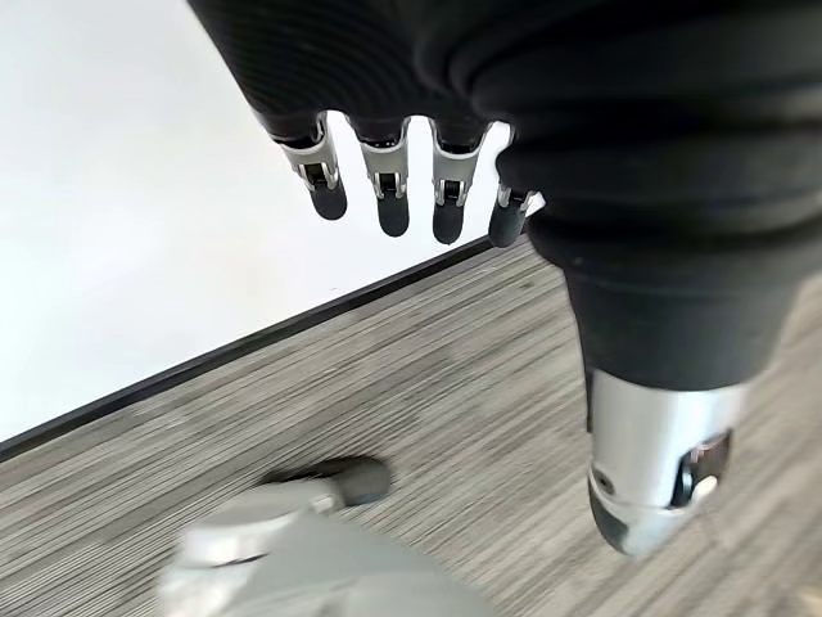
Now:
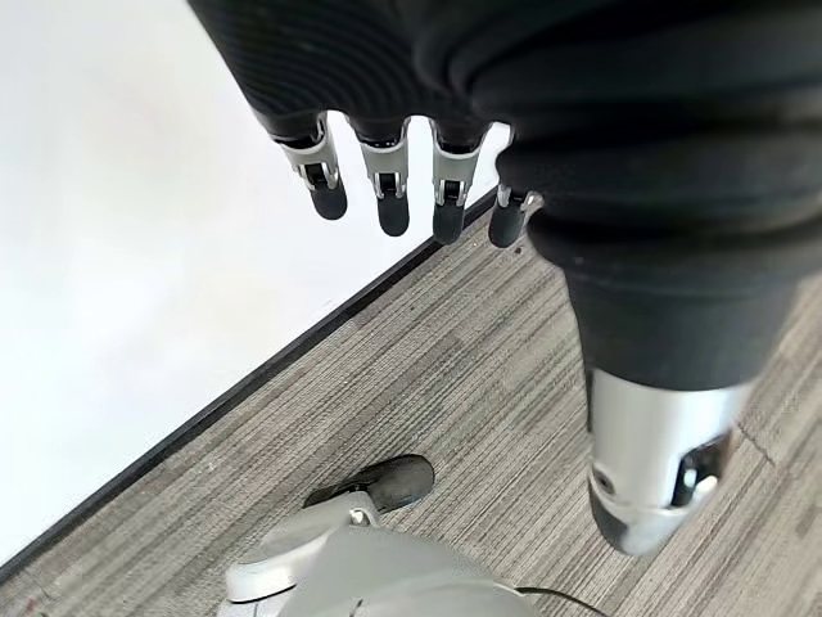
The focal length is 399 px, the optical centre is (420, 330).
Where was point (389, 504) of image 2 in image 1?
[347, 499]
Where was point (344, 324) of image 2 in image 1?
[345, 313]
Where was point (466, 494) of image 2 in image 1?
[419, 509]
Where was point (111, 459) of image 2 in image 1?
[78, 389]
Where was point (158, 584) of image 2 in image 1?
[92, 527]
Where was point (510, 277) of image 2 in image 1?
[513, 308]
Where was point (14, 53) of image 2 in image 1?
out of view
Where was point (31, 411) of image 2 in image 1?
[17, 319]
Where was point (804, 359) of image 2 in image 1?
[769, 455]
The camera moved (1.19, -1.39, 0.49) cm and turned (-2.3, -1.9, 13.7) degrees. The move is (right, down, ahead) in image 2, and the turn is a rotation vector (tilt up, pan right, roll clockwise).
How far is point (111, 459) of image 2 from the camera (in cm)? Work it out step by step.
Same point in image 1: (78, 389)
Lens distortion: small
Without the rotation = (78, 389) rotated by (2.3, 1.9, -13.7) degrees = (124, 446)
Shift in x = 124 − 111 = 13 px
Pixels from centre = 124 − 420 = -296 px
Depth = (focal length × move right − pixels from centre × move ahead) / shift = (399 × 1.19 − (-296) × 0.49) / 13 = (474.81 − (-145.04)) / 13 = 619.85 / 13 = 47.7 cm
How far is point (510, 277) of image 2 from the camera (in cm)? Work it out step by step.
Same point in image 1: (513, 308)
Lens distortion: small
Without the rotation = (513, 308) rotated by (2.3, 1.9, -13.7) degrees = (517, 269)
Shift in y = 269 − 277 = -8 px, too small to triangulate
Estimated depth ≈ 66.8 cm
